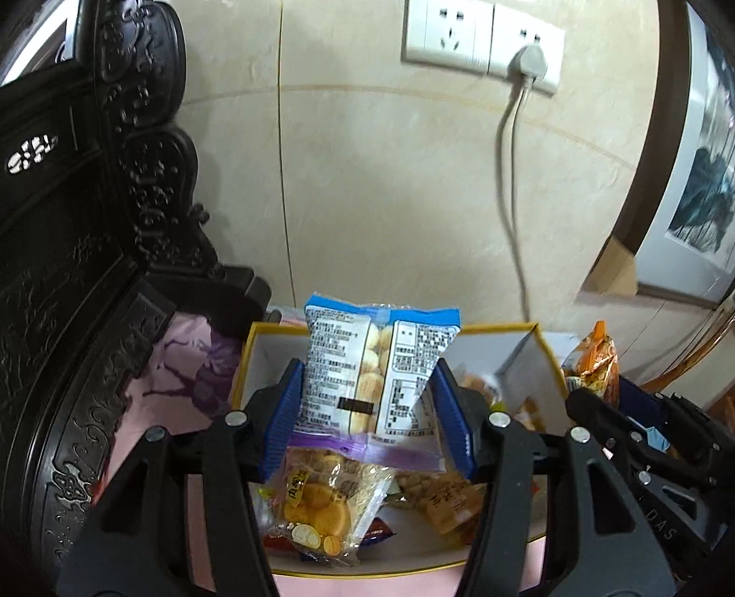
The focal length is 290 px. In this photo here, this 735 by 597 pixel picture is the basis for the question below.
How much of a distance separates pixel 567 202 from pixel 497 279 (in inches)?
6.10

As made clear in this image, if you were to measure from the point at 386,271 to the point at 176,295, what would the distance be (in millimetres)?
303

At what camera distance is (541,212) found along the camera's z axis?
1.016ft

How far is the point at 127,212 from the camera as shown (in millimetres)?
250

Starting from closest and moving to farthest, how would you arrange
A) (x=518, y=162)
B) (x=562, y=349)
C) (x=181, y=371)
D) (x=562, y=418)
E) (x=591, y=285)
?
1. (x=562, y=418)
2. (x=518, y=162)
3. (x=181, y=371)
4. (x=591, y=285)
5. (x=562, y=349)

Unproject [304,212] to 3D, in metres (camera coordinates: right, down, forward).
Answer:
(-0.078, -0.108, 0.343)

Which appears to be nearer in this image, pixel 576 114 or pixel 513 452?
pixel 513 452

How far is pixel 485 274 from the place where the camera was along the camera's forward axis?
1.273 ft

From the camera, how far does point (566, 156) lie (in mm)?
253

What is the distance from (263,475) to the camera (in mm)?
63

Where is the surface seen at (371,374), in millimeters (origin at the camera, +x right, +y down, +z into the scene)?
(1, 29, 109)

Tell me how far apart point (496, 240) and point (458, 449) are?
331 mm

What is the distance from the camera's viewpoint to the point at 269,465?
0.07 meters

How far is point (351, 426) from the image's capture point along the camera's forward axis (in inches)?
4.00

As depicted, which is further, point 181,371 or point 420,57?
point 181,371

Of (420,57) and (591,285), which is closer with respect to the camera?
(420,57)

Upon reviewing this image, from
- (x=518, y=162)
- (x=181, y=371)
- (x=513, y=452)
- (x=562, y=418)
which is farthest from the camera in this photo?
(x=181, y=371)

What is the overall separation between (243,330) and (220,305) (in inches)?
1.99

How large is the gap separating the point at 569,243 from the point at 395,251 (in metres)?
0.26

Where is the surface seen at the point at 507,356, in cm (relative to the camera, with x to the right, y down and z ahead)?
(18.4, 7.7, 34.0)

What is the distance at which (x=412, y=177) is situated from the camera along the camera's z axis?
302 mm

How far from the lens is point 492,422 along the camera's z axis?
74mm

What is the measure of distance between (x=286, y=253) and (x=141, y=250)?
0.21 meters
